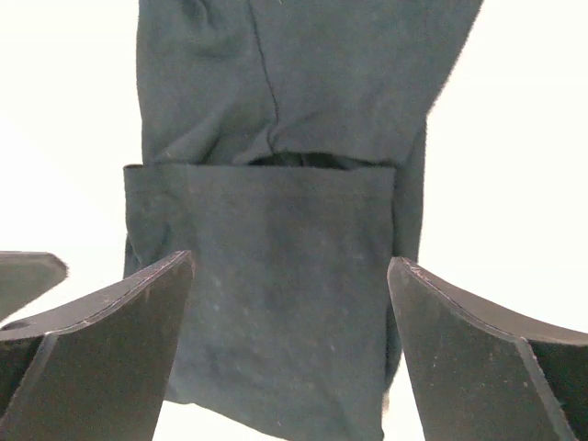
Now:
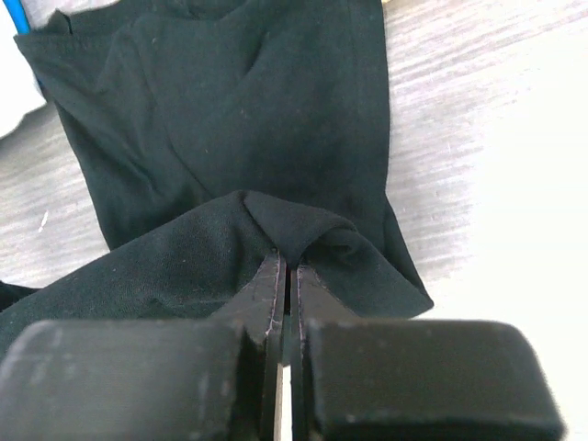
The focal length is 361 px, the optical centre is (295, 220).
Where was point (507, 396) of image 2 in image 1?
on the gripper
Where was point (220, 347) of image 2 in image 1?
on the gripper
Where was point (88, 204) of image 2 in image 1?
[136, 9]
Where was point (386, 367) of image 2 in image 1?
on the gripper
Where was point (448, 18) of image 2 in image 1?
out of view
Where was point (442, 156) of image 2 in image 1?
[528, 18]
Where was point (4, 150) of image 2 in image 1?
out of view
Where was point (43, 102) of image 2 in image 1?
out of view
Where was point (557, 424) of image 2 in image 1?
on the gripper
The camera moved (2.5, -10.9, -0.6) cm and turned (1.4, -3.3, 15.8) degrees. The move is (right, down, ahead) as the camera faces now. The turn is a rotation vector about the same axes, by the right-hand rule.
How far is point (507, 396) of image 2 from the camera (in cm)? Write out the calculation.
In image 1: it moves with the camera, so can't triangulate
Depth by eye ≈ 3.0 cm
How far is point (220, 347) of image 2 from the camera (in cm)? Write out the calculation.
In image 1: it moves with the camera, so can't triangulate
Depth by eye ≈ 3.4 cm
